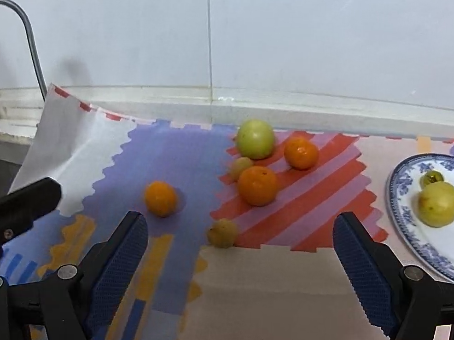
> Tell me the width of the orange located at <258, 181> in the real world. Roughly is fine.
approx. 4 cm
> Find the depth of the yellow-green fruit located at <439, 197>. Roughly is fine.
approx. 23 cm
